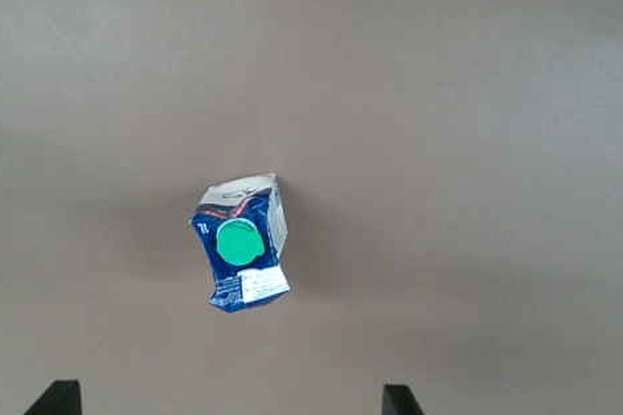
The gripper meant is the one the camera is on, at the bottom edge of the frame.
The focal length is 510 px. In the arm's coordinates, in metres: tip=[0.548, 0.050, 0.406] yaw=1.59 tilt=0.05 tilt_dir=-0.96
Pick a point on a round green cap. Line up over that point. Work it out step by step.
Round green cap: pixel (238, 238)
Going straight down, the gripper lands at: (264, 251)
Gap right in the image ≈ -0.018 m
Gap up in the image ≈ 0.011 m
Image right, in the arm's axes = (cos(yaw), sin(yaw)) = (cos(1.59), sin(1.59)) = (-0.019, 1.000)
Image up, in the arm's axes = (-sin(yaw), cos(yaw)) = (-1.000, -0.019)
Move = gap right * image right + gap up * image up = -0.018 * (-0.019, 1.000) + 0.011 * (-1.000, -0.019) = (-0.011, -0.018) m
Goal = tip + move = (0.548, 0.050) + (-0.011, -0.018) = (0.537, 0.032) m
Length of the move = sqrt((-0.011)^2 + (-0.018)^2) = 0.021 m
Lined up to begin with (within 0.02 m)? 0.021 >= 0.02, so no
